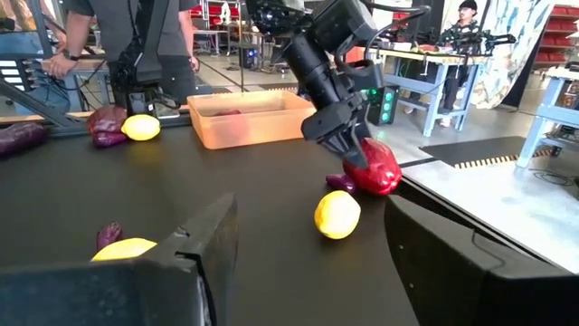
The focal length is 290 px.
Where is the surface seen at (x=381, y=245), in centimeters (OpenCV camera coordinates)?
(10.7, 9.7, 33.7)

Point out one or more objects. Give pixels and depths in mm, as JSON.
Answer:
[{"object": "dark red fruit", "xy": [373, 169], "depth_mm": 423}]

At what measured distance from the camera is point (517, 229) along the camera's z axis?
183.3 centimetres

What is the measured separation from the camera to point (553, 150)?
3.047m

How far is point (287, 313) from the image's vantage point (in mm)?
252

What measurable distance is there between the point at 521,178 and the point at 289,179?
2.804 metres

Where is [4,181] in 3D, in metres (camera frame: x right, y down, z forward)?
(-0.430, 0.029, 0.437)

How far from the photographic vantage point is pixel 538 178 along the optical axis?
8.115ft

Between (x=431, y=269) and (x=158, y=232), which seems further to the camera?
(x=158, y=232)

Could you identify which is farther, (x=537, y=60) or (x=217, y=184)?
(x=537, y=60)

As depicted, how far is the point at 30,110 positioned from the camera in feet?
2.131

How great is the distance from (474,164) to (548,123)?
842 mm

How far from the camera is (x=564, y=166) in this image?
107.75 inches

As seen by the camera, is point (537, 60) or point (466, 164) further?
point (537, 60)

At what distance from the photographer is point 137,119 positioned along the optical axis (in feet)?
1.965

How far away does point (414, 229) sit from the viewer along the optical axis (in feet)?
0.262

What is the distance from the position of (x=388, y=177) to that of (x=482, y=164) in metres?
2.820

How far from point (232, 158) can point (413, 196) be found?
1.037 ft
